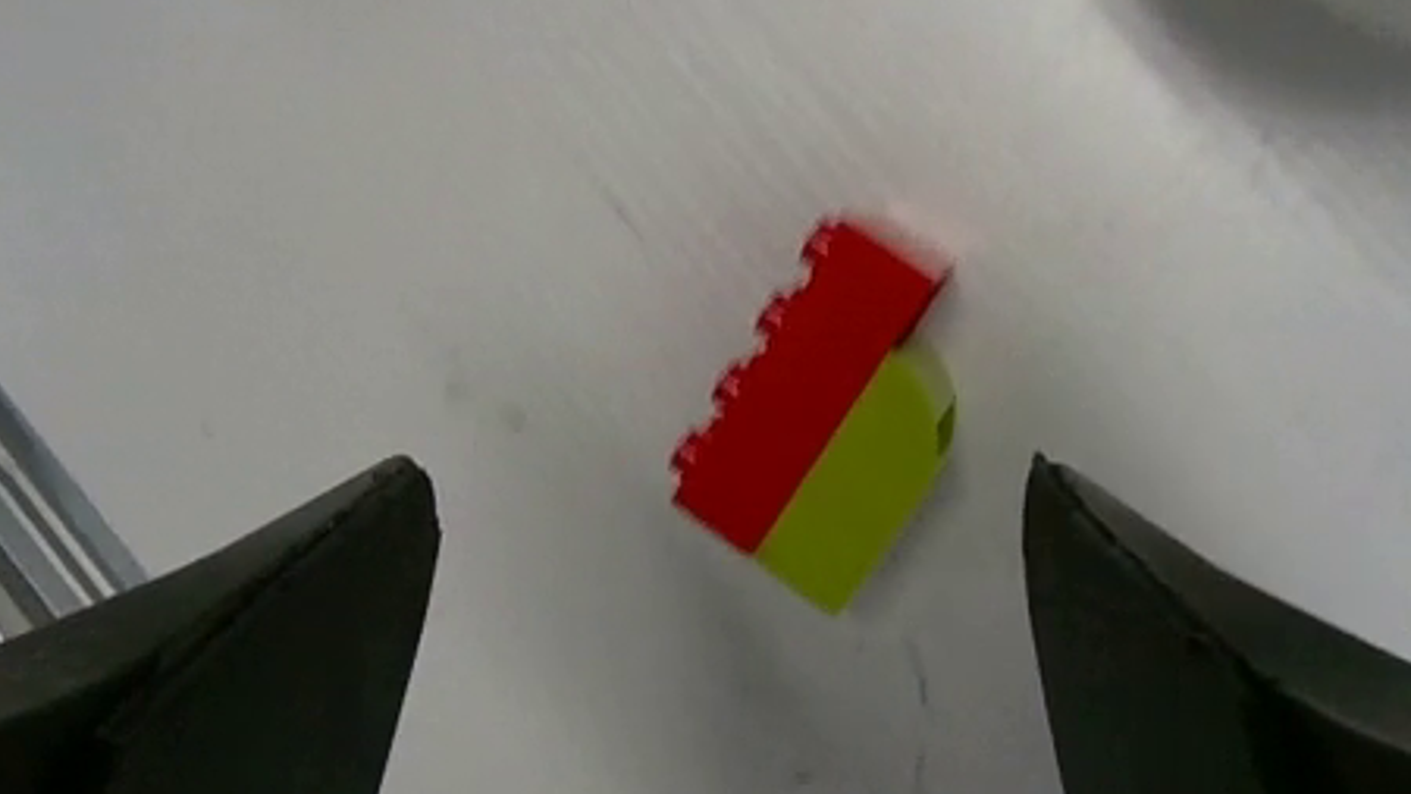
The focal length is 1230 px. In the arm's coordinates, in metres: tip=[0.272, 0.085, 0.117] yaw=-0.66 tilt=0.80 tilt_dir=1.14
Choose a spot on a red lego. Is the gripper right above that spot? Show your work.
Red lego: at (829, 331)
Where the gripper would land: (840, 398)
Gap right in the picture ≈ -0.002 m
Gap up in the picture ≈ 0.012 m
Picture right, in the arm's axes = (cos(yaw), sin(yaw)) = (cos(-0.66), sin(-0.66)) = (0.790, -0.613)
Picture up, in the arm's axes = (-sin(yaw), cos(yaw)) = (0.613, 0.790)
Move = gap right · picture right + gap up · picture up = -0.002 · (0.790, -0.613) + 0.012 · (0.613, 0.790) = (0.006, 0.011) m
New position = tip + move = (0.272, 0.085) + (0.006, 0.011) = (0.278, 0.096) m
Length of the move = √(0.006² + 0.011²) = 0.013 m
Lined up (within 0.02 m)? 0.013 < 0.02, so yes
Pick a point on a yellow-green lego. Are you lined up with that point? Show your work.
Yellow-green lego: at (857, 497)
Where the gripper would land: (840, 398)
Gap right in the picture ≈ 0.003 m
Gap up in the picture ≈ -0.018 m
Picture right, in the arm's axes = (cos(yaw), sin(yaw)) = (cos(-0.66), sin(-0.66)) = (0.790, -0.613)
Picture up, in the arm's axes = (-sin(yaw), cos(yaw)) = (0.613, 0.790)
Move = gap right · picture right + gap up · picture up = 0.003 · (0.790, -0.613) + (-0.018) · (0.613, 0.790) = (-0.009, -0.016) m
New position = tip + move = (0.272, 0.085) + (-0.009, -0.016) = (0.263, 0.069) m
Length of the move = √((-0.009)² + (-0.016)²) = 0.018 m
Lined up (within 0.02 m)? 0.018 < 0.02, so yes
